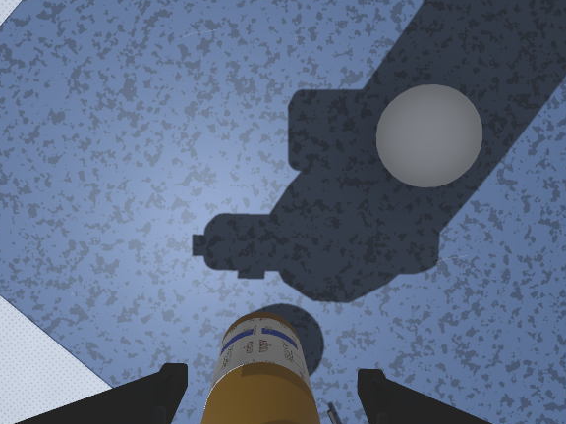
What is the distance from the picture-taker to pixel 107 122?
290mm

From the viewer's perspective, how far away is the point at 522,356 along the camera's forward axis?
1.011ft

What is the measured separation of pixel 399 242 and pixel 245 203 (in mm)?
99

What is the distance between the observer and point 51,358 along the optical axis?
0.917 metres

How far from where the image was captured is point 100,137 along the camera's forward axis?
290 mm

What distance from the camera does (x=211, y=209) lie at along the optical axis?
295 mm

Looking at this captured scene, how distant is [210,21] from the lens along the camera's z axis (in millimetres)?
290

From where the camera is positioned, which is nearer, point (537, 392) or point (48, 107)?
point (48, 107)

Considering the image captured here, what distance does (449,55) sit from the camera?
11.72 inches

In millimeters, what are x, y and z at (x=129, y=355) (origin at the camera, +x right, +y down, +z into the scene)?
(-96, 90, 297)

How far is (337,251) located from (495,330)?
0.113 m

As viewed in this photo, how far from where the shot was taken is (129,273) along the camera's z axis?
0.967 ft

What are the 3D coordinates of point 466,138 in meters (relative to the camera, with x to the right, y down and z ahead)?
(0.093, -0.037, 0.245)

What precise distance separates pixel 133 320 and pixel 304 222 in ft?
0.402

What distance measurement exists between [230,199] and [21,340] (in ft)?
2.680
